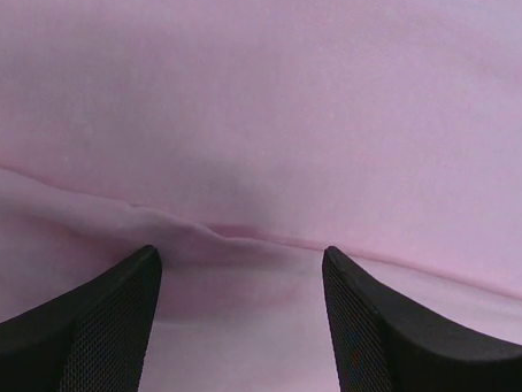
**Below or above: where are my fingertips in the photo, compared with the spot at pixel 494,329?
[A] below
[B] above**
[B] above

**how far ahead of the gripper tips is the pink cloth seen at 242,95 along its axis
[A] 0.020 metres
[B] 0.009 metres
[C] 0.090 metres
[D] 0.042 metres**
[D] 0.042 metres

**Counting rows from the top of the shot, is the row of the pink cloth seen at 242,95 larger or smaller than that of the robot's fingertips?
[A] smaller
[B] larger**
[A] smaller

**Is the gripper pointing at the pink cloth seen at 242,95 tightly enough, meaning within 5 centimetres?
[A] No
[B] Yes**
[B] Yes

